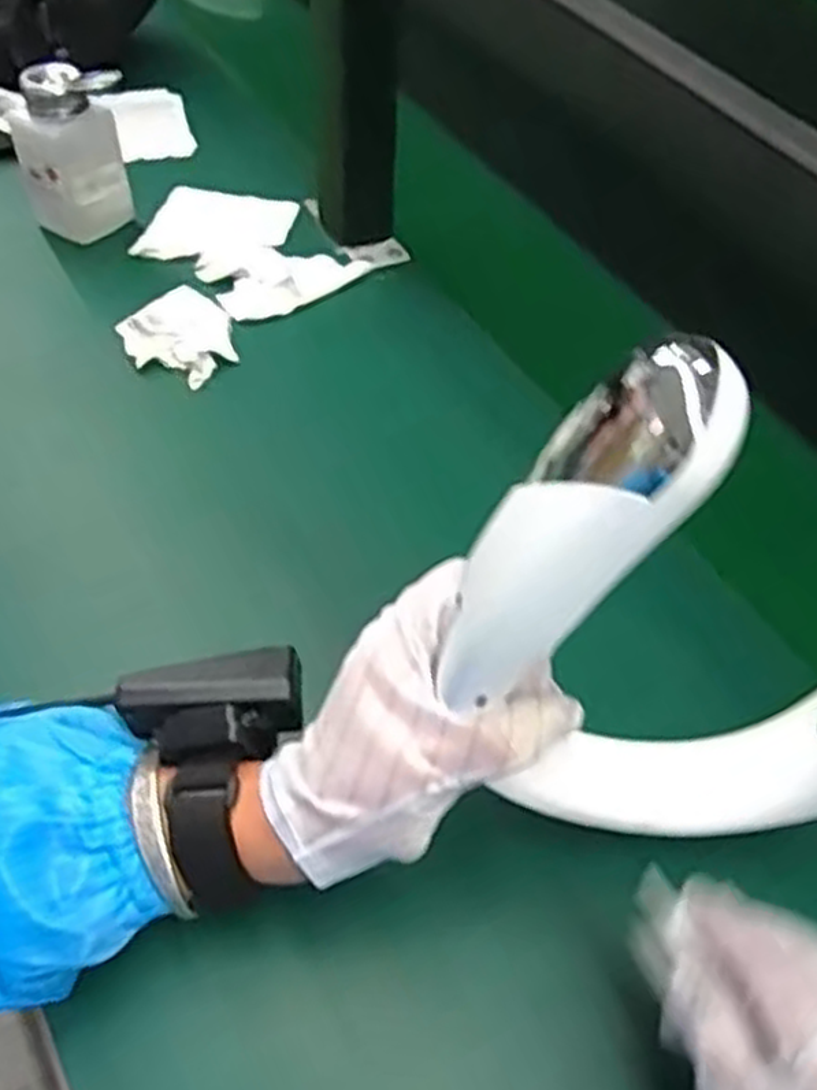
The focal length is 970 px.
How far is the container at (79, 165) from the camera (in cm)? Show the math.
Endpoints: (46, 64), (92, 245)
Physical span ≈ 12.9 cm
Span in pixels = √((92 - 46)² + (245 - 64)²) = 187 px
Depth = focal length × physical span / span in pixels = 970 × 12.9 / 187 = 66.9 cm
